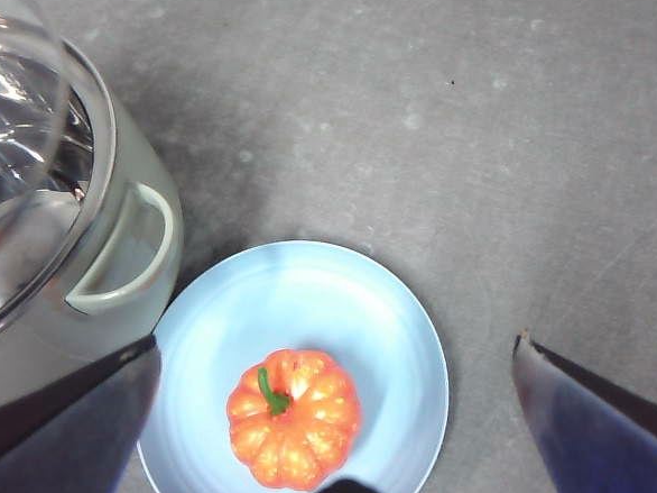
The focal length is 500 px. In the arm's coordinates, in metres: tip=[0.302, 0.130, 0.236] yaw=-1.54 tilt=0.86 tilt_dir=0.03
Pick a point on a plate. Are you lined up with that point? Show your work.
Plate: pixel (286, 294)
Spot straight below the gripper: (334, 439)
Error right in the picture ≈ -0.037 m
Error up in the picture ≈ 0.106 m
Picture right, in the arm's axes = (cos(yaw), sin(yaw)) = (cos(-1.54), sin(-1.54)) = (0.031, -1.000)
Picture up, in the arm's axes = (-sin(yaw), cos(yaw)) = (1.000, 0.031)
Move = error right × picture right + error up × picture up = -0.037 × (0.031, -1.000) + 0.106 × (1.000, 0.031) = (0.105, 0.040) m
Target = tip + move = (0.302, 0.130) + (0.105, 0.040) = (0.407, 0.170) m
Distance to move = √(0.105² + 0.040²) = 0.112 m
Lined up (within 0.02 m)? 0.112 ≥ 0.02, so no
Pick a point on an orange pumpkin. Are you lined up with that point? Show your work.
Orange pumpkin: pixel (293, 404)
Spot straight below the gripper: (334, 439)
Error right in the picture ≈ -0.024 m
Error up in the picture ≈ 0.019 m
Picture right, in the arm's axes = (cos(yaw), sin(yaw)) = (cos(-1.54), sin(-1.54)) = (0.031, -1.000)
Picture up, in the arm's axes = (-sin(yaw), cos(yaw)) = (1.000, 0.031)
Move = error right × picture right + error up × picture up = -0.024 × (0.031, -1.000) + 0.019 × (1.000, 0.031) = (0.018, 0.025) m
Target = tip + move = (0.302, 0.130) + (0.018, 0.025) = (0.320, 0.155) m
Distance to move = √(0.018² + 0.025²) = 0.031 m
Lined up (within 0.02 m)? 0.031 ≥ 0.02, so no
